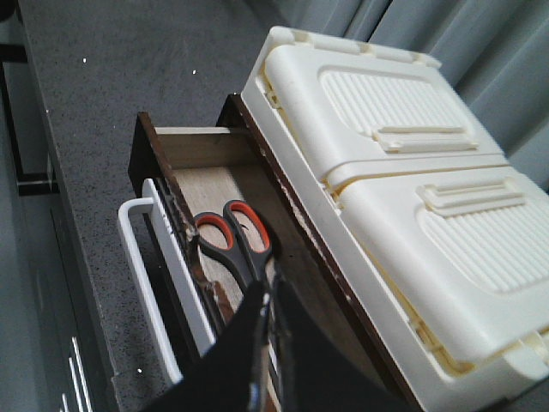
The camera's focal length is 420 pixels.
(1) How far away does pixel (138, 50) sit from the point where this was shot?
Solution: 76.9 cm.
(2) How far away does pixel (461, 213) sit from the point where this was shot?
Solution: 32.2 cm.
(3) How far away does pixel (117, 27) sit from the point where this was shot?
Solution: 79.1 cm.
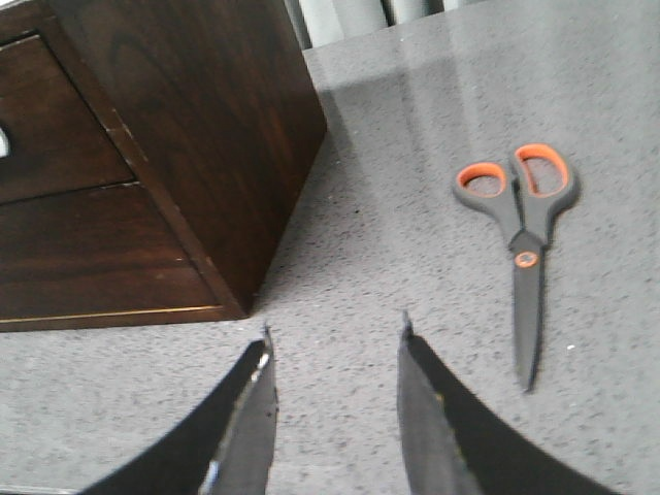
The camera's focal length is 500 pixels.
(4) How far away does pixel (599, 366) sit from the point where this was shot?
Solution: 23.7 cm.
(5) How far away does pixel (83, 389) sit from the point where this was shot?
Solution: 33.3 cm.
(6) How far away does pixel (560, 427) sit from the point where this was shot?
Solution: 22.1 cm.
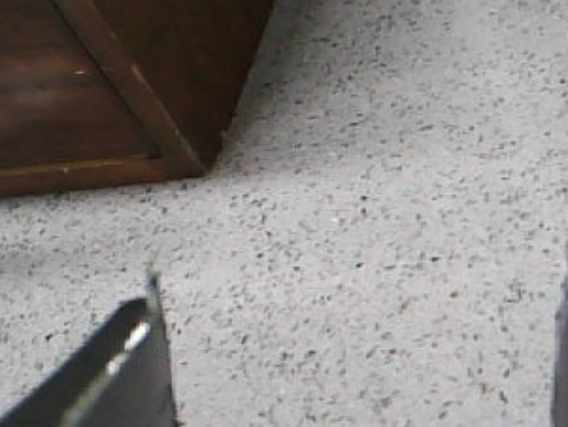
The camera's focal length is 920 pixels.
(7) How far away does pixel (87, 165) sit from the point where this was shot?
Solution: 34.1 cm.
(8) How far away does pixel (80, 125) sit from the point where this was shot?
Solution: 32.3 cm.
(9) How far away does pixel (159, 131) sit from the point where this was shot?
Solution: 31.6 cm.
